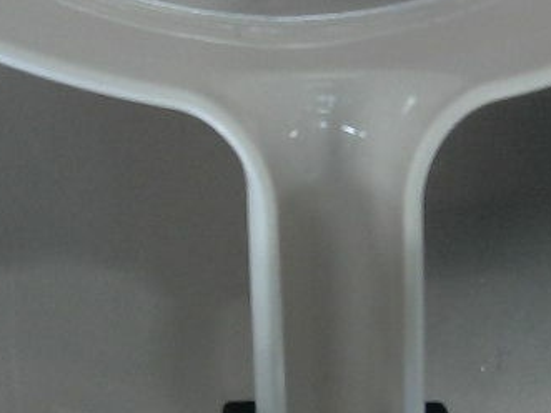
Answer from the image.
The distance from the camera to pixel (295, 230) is 143mm.
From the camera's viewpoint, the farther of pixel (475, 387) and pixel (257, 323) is pixel (475, 387).
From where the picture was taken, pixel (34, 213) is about 201mm away.
